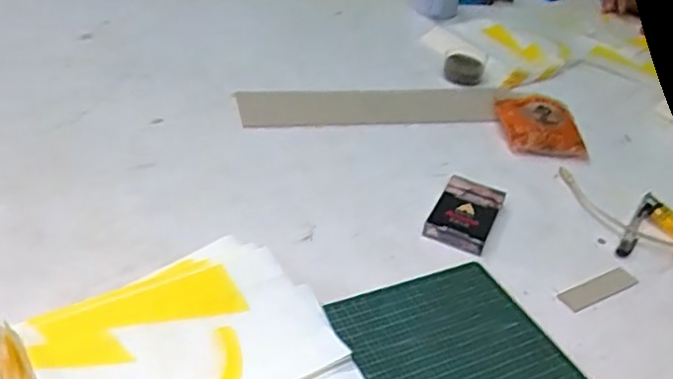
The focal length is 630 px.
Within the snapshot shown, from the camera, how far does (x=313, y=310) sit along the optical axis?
0.457 meters

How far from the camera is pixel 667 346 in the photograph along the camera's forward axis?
1.806ft

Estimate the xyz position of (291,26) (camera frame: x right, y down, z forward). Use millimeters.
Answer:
(-74, -269, 1034)

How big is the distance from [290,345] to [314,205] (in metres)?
0.257

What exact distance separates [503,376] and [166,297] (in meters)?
0.271

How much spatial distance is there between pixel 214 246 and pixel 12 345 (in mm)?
158

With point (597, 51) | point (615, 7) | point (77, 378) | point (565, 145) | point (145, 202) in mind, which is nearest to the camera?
point (77, 378)

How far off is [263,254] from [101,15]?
25.65 inches

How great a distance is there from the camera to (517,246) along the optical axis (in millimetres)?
637

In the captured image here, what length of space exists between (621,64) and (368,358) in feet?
2.559

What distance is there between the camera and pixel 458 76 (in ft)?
2.954

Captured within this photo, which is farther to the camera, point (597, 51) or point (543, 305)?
point (597, 51)

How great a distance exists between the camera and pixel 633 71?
1.027m

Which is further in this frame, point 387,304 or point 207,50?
point 207,50

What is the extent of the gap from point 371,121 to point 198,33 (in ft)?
1.189

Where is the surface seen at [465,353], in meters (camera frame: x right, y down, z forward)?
(0.106, 0.135, 0.516)

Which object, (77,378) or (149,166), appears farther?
(149,166)

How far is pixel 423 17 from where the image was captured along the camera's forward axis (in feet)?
3.495

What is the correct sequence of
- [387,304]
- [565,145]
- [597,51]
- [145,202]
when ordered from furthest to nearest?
[597,51] → [565,145] → [145,202] → [387,304]

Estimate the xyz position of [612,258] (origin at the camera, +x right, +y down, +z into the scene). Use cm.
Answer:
(28.0, 7.0, 63.7)

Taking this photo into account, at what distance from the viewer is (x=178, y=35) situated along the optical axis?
1.014 metres

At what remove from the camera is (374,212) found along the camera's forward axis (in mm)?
656

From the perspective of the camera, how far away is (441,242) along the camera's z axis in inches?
24.48
